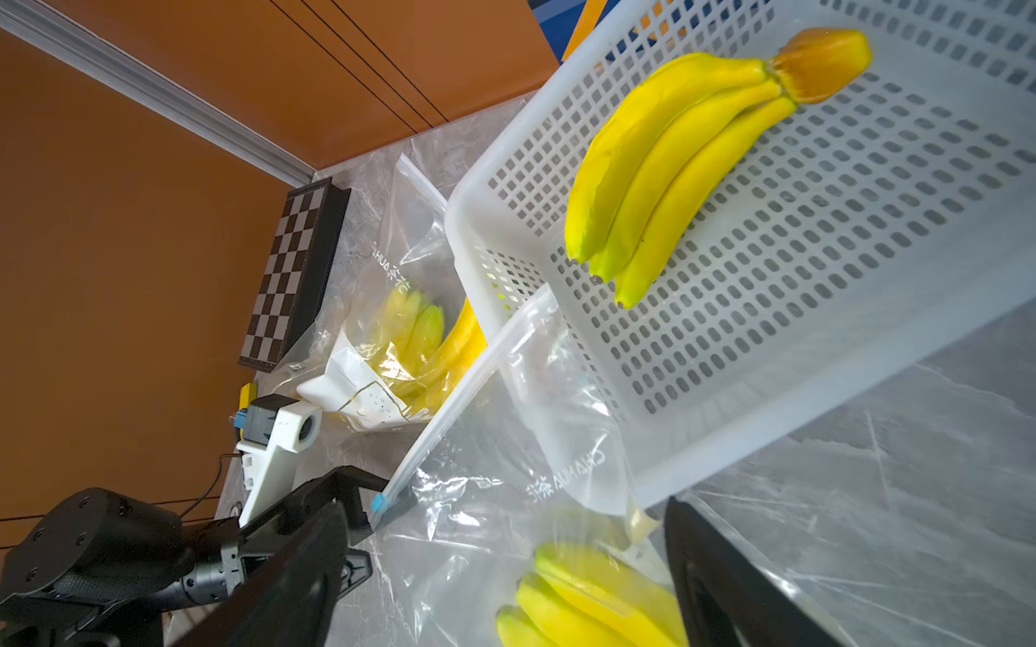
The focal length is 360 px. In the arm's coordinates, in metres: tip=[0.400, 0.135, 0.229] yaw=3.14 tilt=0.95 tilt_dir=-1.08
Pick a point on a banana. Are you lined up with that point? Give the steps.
Banana: at (707, 117)
Going straight down, the gripper lands at: (632, 490)
Error right in the picture ≈ 0.065 m
Error up in the picture ≈ 0.220 m
Picture right, in the arm's axes = (cos(yaw), sin(yaw)) = (cos(3.14), sin(3.14)) = (-1.000, 0.002)
Picture up, in the arm's axes = (-sin(yaw), cos(yaw)) = (-0.002, -1.000)
Move = error right × picture right + error up × picture up = 0.065 × (-1.000, 0.002) + 0.220 × (-0.002, -1.000) = (-0.065, -0.220) m
Target = tip + move = (0.400, 0.135) + (-0.065, -0.220) = (0.335, -0.085) m
Distance to move = √((-0.065)² + (-0.220)²) = 0.229 m
Lined up (within 0.02 m)? 0.229 ≥ 0.02, so no
